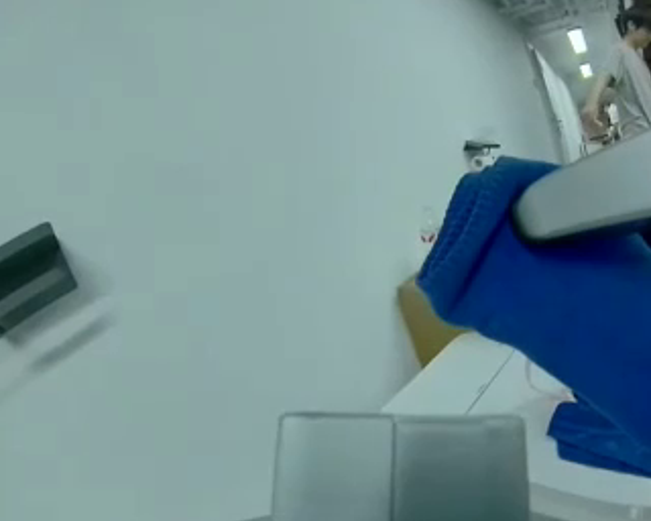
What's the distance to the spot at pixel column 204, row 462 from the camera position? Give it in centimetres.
Around 54 centimetres
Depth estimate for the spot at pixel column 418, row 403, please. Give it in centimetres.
Around 59 centimetres
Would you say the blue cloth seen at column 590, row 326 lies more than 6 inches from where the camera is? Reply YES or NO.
NO
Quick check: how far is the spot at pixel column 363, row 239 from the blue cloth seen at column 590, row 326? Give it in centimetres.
Around 84 centimetres
